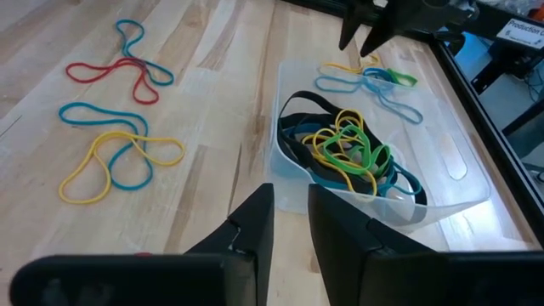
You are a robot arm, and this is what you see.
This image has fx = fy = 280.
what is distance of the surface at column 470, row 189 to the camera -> 34.8cm
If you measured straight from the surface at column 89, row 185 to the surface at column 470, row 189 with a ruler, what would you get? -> 42.5cm
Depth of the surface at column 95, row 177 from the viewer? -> 24.0cm
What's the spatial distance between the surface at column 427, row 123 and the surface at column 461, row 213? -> 15.1cm
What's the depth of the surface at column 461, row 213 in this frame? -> 31.9cm
